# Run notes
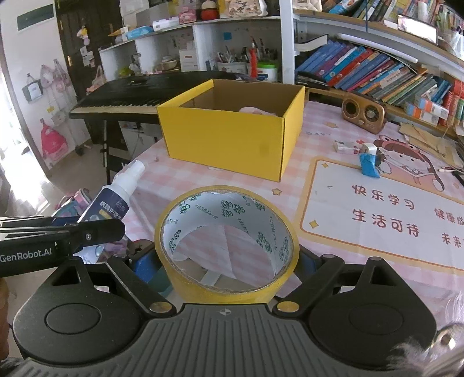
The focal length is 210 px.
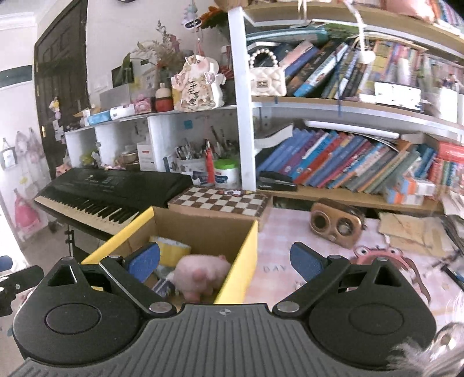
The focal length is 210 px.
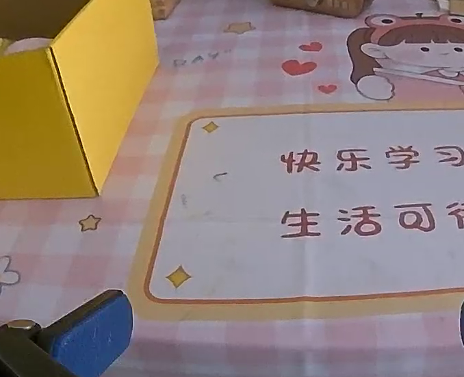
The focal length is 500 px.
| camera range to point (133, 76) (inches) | 16.9 |
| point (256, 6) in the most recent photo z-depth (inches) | 23.6 |
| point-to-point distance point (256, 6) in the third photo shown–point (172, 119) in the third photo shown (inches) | 10.1 |
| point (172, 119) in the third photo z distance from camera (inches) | 16.5 |
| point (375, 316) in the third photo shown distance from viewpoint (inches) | 9.9 |
